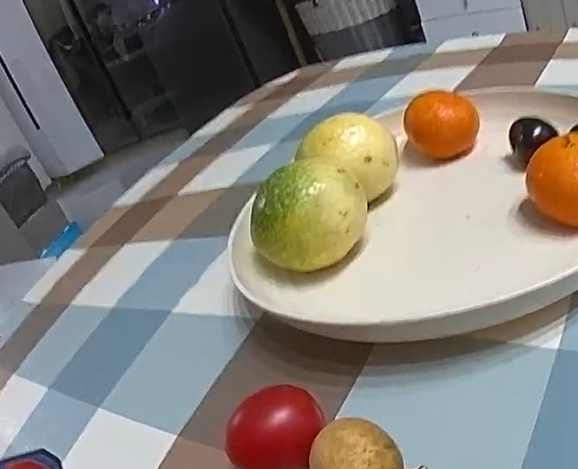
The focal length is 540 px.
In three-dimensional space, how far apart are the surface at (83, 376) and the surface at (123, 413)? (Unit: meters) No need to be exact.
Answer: The straight-line distance between the surface at (83, 376) and the surface at (123, 413) is 0.07 metres.
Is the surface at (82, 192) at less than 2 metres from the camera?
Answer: no
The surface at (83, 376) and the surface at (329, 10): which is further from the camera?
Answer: Depth comparison of the surface at (83, 376) and the surface at (329, 10): the farther is the surface at (329, 10).
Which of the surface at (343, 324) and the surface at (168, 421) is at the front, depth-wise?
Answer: Between the surface at (168, 421) and the surface at (343, 324), the nearer to the camera turns out to be the surface at (343, 324).
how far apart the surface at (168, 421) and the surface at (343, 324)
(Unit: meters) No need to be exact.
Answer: Measured point to point, the surface at (168, 421) and the surface at (343, 324) are 0.11 metres apart.
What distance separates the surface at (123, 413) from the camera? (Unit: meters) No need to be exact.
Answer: The estimated depth of the surface at (123, 413) from the camera is 0.26 metres.
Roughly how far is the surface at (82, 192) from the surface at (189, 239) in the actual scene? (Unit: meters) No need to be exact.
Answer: The direct distance between the surface at (82, 192) and the surface at (189, 239) works out to 3.56 metres.
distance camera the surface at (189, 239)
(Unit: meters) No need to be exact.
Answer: The distance from the camera to the surface at (189, 239) is 0.40 metres.
